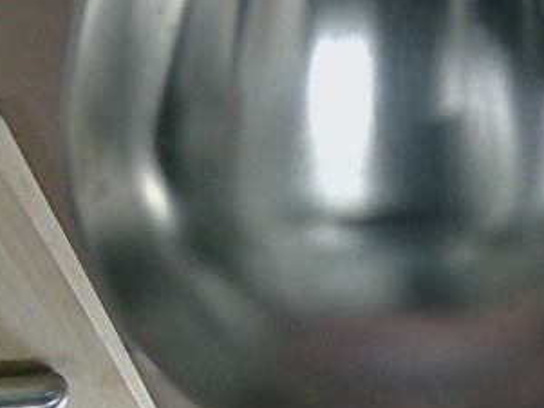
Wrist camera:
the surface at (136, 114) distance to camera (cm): 11
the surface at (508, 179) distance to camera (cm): 10
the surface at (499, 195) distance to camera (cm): 10
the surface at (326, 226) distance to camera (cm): 10
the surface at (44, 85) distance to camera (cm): 32
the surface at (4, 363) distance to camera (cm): 44
